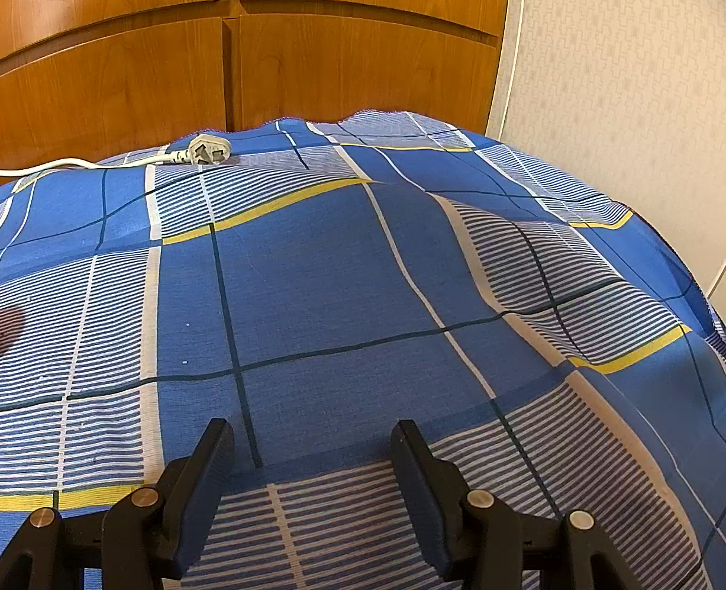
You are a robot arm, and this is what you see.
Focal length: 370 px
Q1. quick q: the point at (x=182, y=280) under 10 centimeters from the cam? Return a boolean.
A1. False

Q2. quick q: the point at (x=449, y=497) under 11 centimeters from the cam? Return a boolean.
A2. True

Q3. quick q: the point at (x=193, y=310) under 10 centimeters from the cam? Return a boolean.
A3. False

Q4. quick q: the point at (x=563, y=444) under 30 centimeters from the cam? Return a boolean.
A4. True

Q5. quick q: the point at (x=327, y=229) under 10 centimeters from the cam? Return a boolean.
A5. False

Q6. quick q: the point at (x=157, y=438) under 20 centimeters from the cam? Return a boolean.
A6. True

